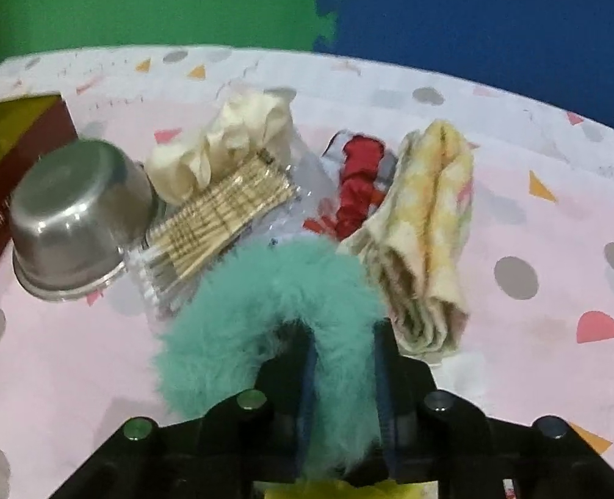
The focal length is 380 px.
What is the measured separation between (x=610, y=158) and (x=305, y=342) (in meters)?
0.366

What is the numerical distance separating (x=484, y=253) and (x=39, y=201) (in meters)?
0.277

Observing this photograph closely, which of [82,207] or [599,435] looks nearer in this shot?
[599,435]

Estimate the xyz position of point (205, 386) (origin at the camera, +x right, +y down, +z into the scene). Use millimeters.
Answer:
(-32, 42, 107)

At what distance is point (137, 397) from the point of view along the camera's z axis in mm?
161

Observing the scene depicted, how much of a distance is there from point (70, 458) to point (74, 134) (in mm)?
269

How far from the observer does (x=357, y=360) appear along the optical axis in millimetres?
107

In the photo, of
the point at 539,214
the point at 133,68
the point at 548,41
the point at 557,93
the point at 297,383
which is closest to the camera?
the point at 297,383

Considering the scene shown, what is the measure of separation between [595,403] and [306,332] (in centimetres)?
17.2

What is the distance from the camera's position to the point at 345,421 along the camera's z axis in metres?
0.098

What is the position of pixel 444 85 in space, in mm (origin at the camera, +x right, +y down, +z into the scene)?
(135, -163, 330)

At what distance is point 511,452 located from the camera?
0.062 m

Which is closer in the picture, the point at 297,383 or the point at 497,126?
the point at 297,383

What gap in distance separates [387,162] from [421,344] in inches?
4.06

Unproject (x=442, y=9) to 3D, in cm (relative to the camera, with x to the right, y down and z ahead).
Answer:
(13.1, -24.0, 30.2)

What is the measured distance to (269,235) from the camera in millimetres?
179

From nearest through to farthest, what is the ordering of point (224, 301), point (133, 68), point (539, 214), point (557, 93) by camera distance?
point (224, 301), point (539, 214), point (557, 93), point (133, 68)

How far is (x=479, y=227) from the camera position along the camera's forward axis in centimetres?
22.6

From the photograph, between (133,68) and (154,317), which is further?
(133,68)

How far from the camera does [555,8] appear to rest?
252 millimetres

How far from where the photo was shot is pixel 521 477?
0.196ft

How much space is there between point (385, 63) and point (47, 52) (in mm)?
547

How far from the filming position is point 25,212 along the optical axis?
0.183m
